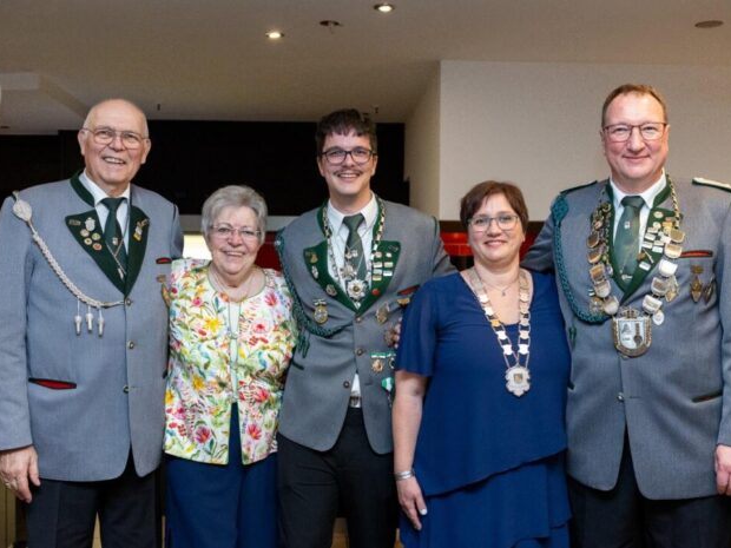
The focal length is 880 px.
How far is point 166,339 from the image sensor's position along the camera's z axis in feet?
8.24

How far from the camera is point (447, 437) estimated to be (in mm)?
2272

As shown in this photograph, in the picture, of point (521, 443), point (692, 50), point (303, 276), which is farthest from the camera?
point (692, 50)

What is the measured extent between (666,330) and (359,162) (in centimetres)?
98

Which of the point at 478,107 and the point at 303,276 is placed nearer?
the point at 303,276

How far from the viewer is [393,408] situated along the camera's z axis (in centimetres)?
240

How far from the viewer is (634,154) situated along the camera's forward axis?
2.26 meters

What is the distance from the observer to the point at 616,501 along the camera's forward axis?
89.2 inches

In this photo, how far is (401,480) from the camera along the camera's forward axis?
2.35 metres

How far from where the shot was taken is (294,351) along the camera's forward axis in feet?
8.55

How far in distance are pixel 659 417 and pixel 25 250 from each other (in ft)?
5.55

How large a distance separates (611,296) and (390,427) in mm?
718

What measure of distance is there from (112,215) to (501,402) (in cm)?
117

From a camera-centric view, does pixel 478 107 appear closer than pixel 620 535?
No

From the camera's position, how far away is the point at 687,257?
2224 millimetres

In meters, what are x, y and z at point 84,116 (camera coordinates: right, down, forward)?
(-2.77, -1.56, 8.65)

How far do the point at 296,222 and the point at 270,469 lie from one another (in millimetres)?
764

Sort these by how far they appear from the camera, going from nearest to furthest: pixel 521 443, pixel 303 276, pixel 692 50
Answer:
pixel 521 443
pixel 303 276
pixel 692 50

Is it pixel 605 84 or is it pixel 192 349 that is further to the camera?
pixel 605 84

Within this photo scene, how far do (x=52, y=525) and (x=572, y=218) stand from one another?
162 centimetres

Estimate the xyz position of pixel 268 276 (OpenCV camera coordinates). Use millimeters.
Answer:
(-298, 7, 2689)

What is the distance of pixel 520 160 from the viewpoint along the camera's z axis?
21.7ft

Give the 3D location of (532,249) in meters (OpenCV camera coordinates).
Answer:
(0.49, -0.07, 2.59)
